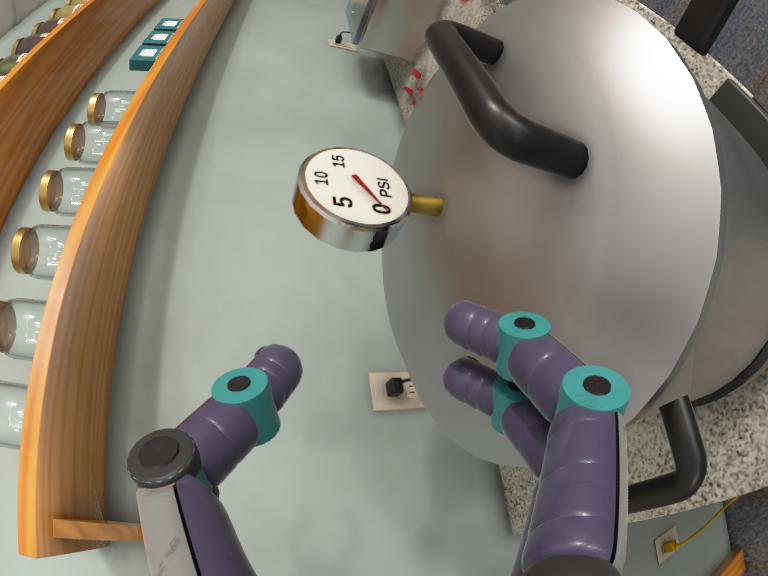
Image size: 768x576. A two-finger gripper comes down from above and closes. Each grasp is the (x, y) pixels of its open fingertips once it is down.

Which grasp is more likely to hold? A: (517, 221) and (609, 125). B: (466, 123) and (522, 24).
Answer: B

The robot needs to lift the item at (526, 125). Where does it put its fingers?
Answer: [[473, 143], [542, 40]]

